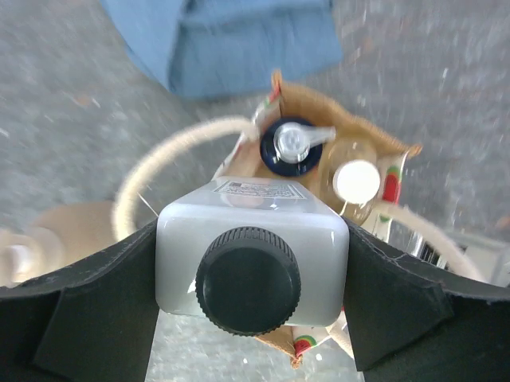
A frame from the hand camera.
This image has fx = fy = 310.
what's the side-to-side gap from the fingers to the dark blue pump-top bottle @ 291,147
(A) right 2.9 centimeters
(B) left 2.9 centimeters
A
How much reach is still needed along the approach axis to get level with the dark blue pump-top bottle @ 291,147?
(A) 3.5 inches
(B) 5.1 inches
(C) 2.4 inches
A
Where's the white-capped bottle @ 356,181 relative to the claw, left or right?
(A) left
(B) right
B
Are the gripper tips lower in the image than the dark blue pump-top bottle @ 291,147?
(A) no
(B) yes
B
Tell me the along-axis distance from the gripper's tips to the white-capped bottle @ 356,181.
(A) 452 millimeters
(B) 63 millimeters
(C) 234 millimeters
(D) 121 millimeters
B
